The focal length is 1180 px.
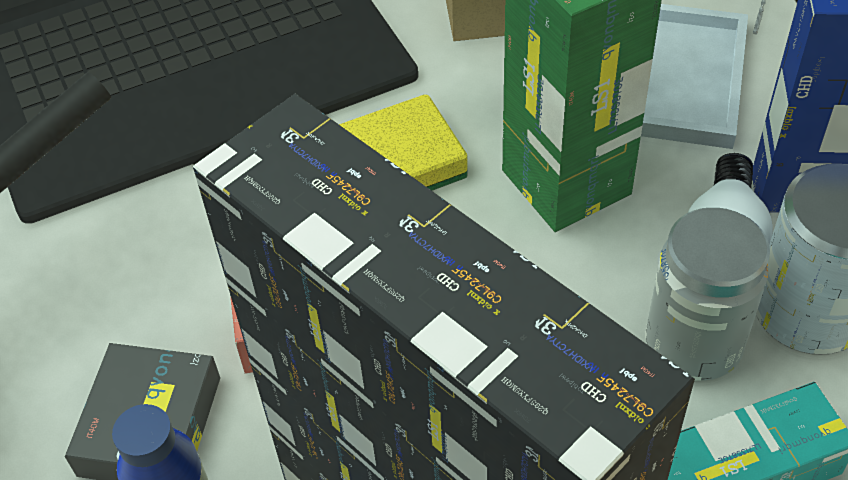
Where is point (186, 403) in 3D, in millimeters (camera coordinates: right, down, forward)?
(-147, 101, 727)

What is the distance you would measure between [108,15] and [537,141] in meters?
0.403

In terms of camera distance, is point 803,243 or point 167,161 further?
point 167,161

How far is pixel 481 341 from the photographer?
16.50 inches

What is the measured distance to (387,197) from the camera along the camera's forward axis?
462mm

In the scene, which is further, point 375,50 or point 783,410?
point 375,50

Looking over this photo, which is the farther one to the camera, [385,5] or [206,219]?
[385,5]

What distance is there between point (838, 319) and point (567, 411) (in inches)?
15.21

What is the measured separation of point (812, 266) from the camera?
0.697 m

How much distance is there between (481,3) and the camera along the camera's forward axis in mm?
930

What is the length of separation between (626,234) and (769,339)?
0.404 ft

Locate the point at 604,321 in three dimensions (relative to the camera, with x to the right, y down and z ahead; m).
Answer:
(0.065, 0.029, 0.422)

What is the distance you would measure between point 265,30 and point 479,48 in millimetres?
174

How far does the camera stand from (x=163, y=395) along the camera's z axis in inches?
28.78

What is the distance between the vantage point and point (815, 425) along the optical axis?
688 millimetres

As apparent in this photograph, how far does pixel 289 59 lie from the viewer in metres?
0.936

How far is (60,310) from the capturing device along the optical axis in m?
0.809
